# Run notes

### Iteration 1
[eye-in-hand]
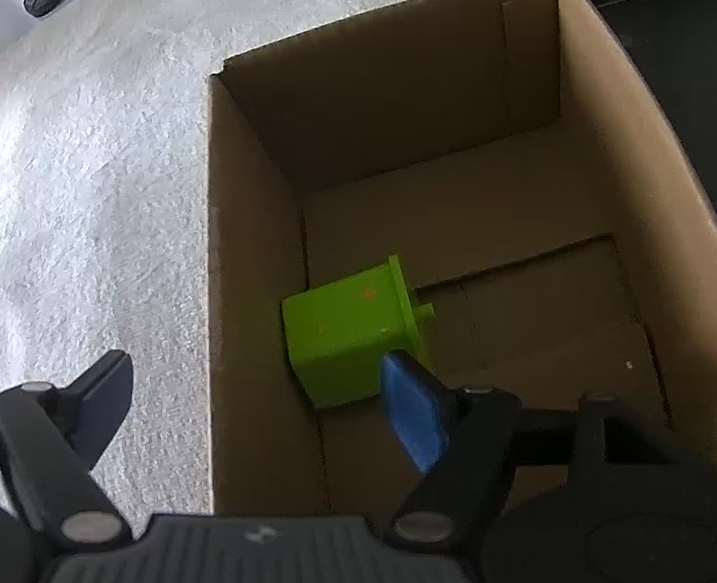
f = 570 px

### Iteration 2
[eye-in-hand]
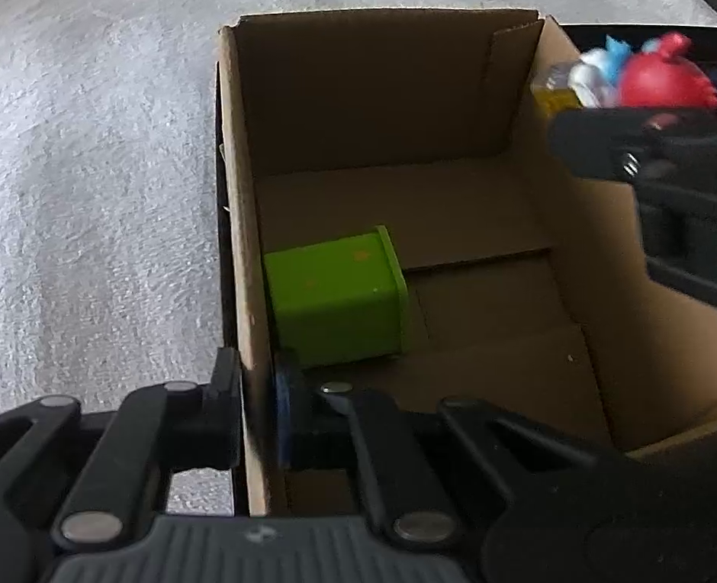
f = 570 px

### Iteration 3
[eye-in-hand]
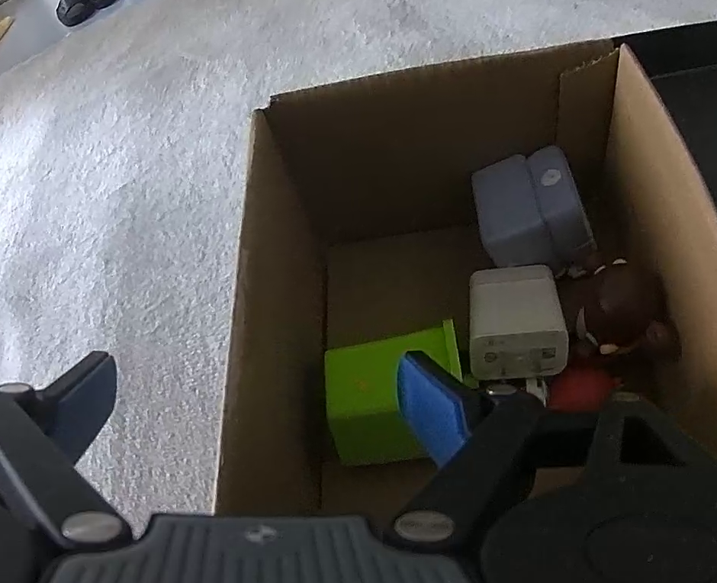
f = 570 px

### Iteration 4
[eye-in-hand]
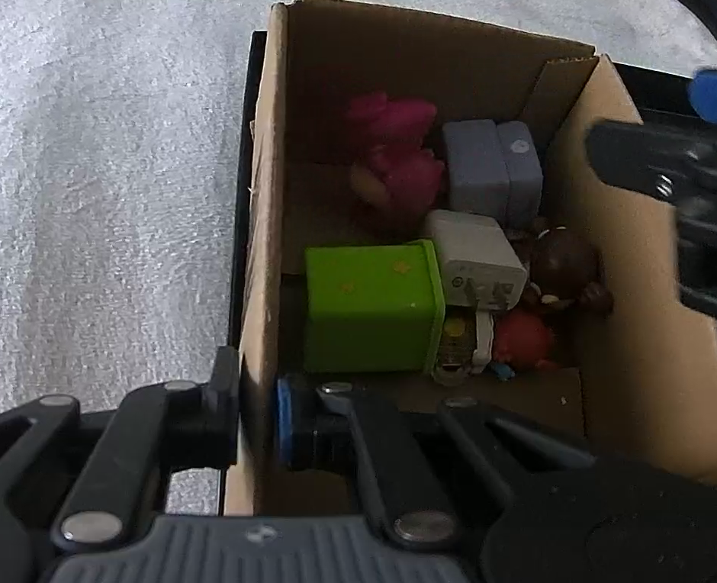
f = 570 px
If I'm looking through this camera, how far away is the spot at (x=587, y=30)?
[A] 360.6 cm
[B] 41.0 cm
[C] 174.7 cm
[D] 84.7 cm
[B]
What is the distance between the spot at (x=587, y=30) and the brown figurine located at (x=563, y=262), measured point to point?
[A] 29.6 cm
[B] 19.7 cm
[A]
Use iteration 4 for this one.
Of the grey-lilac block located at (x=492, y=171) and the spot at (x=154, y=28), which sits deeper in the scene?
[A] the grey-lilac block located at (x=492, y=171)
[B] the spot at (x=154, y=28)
[B]
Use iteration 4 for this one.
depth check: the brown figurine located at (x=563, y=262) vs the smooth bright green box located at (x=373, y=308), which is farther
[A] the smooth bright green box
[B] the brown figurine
[B]
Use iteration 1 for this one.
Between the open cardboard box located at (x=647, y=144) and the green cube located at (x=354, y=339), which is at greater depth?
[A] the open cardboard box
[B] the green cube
[B]
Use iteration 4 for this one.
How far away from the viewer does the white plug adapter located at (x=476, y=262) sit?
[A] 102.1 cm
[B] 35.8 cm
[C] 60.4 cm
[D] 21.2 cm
[D]
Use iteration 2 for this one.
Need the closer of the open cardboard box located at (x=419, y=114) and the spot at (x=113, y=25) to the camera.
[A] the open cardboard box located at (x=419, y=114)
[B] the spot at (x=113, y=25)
[A]
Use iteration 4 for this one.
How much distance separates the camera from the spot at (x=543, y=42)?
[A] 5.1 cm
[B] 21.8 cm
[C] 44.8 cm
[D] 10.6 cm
[B]
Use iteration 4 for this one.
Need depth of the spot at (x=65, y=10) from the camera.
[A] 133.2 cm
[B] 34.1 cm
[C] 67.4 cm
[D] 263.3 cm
[B]
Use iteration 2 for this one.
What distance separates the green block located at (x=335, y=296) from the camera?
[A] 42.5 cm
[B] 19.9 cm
[B]
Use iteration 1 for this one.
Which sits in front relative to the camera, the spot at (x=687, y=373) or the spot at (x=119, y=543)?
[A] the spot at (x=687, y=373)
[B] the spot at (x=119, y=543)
[B]
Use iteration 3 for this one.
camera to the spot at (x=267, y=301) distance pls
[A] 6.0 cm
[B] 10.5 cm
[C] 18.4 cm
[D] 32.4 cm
[C]
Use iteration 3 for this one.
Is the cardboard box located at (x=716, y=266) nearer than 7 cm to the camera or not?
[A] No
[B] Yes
[A]
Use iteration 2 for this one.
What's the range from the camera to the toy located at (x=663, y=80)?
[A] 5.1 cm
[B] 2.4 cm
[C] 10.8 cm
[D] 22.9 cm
[C]
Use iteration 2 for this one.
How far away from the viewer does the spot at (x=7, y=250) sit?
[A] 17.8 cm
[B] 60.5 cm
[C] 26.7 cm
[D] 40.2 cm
[C]
